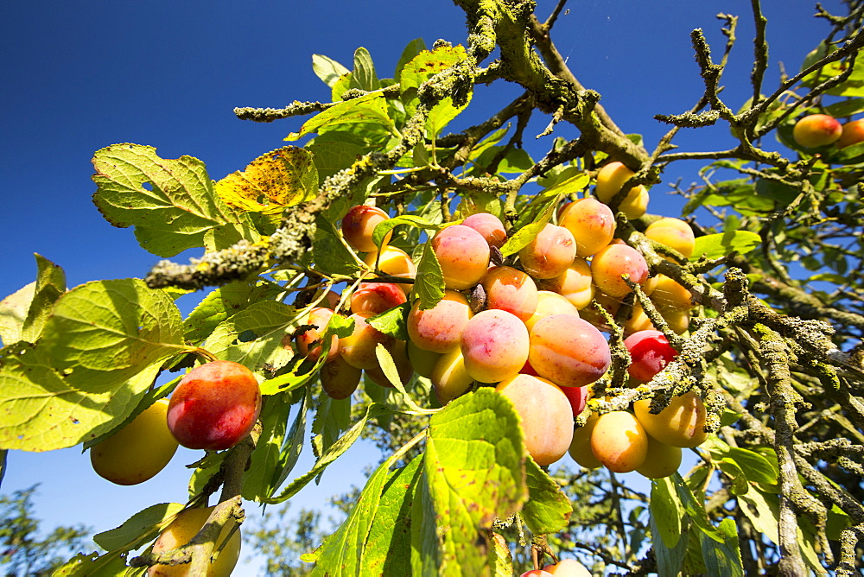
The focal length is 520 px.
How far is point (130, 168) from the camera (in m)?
0.252
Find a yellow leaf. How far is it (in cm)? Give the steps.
Pixel: (271, 182)
Edge pixels: (221, 198), (316, 168)
Apparent size = sqrt((316 - 221)^2 + (198 - 168)^2) = 100 px
Actual size ≈ 4.5 cm
Distance = focal length * actual size / apparent size = 520 * 4.5 / 100 = 23.4 cm
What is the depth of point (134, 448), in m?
0.248
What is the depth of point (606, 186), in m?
0.372
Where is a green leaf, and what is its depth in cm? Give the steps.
Pixel: (163, 199)
Edge pixels: (94, 165), (253, 241)
Apparent size = sqrt((253 - 94)^2 + (241 - 165)^2) = 176 px
Actual size ≈ 8.7 cm
Distance = focal length * actual size / apparent size = 520 * 8.7 / 176 = 25.7 cm
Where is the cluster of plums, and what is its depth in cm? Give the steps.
Pixel: (511, 314)
Edge pixels: (297, 335), (691, 304)
Apparent size = sqrt((691 - 297)^2 + (335 - 304)^2) = 395 px
Actual size ≈ 20.3 cm
Distance = focal length * actual size / apparent size = 520 * 20.3 / 395 = 26.7 cm
